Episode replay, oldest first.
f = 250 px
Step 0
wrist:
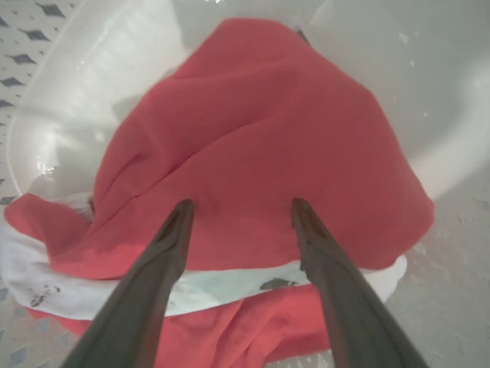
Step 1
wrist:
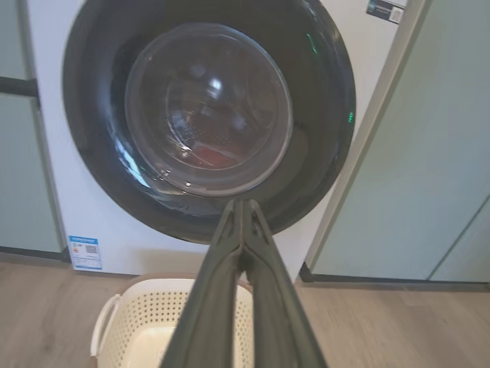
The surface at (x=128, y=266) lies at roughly 27 in from the camera.
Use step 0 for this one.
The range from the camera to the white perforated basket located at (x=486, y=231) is 5 in.
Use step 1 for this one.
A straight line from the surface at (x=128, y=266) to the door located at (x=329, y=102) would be 25 in long.
